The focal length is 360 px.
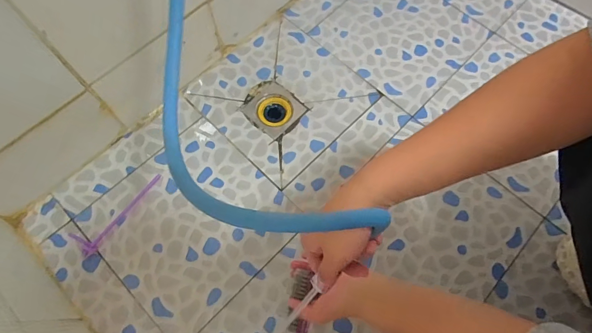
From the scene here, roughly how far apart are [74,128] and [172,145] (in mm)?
484

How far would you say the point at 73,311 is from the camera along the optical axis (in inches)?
22.41

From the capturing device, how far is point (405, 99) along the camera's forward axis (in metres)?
0.74

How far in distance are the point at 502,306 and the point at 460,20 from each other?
0.61 meters

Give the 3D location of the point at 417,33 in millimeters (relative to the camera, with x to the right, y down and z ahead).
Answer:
(271, -298, 803)

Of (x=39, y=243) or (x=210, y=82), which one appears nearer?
(x=39, y=243)

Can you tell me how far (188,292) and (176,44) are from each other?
0.41 metres

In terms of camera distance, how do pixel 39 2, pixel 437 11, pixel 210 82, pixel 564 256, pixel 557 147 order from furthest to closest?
pixel 437 11 → pixel 210 82 → pixel 564 256 → pixel 39 2 → pixel 557 147

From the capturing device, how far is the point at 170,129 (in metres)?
0.34

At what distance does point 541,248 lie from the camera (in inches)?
24.65

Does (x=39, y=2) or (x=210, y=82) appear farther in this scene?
(x=210, y=82)

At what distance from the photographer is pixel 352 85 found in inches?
29.73

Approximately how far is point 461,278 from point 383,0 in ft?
2.05

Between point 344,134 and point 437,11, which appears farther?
point 437,11

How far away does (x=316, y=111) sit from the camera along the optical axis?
735 mm

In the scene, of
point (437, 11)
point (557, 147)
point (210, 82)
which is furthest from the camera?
point (437, 11)

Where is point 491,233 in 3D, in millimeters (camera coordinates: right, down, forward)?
(349, 120, 639)

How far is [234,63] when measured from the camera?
2.513ft

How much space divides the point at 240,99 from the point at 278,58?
0.13 meters

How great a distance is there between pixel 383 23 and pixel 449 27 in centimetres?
14.6

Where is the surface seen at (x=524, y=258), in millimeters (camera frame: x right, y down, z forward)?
(393, 157, 617)

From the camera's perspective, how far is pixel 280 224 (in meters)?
0.26

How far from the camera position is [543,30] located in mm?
799
